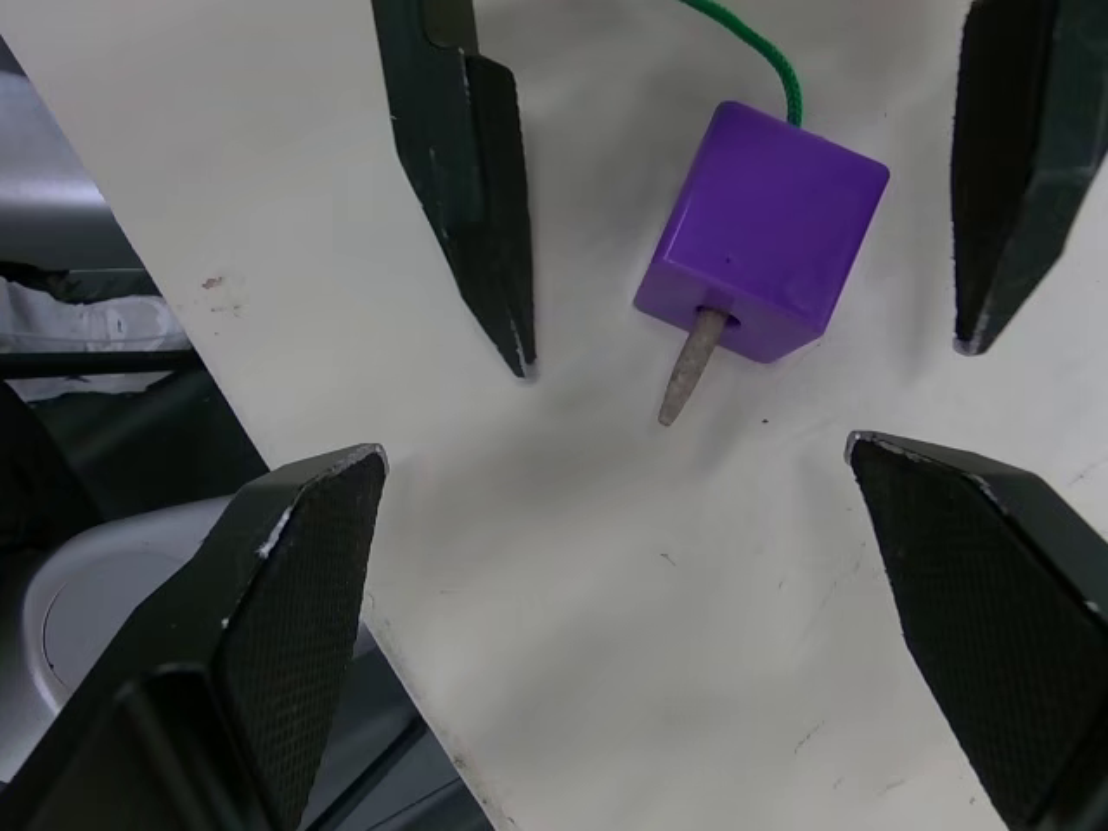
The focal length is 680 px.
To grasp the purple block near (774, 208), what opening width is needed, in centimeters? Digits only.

2.9

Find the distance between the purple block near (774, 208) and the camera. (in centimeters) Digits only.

10.5

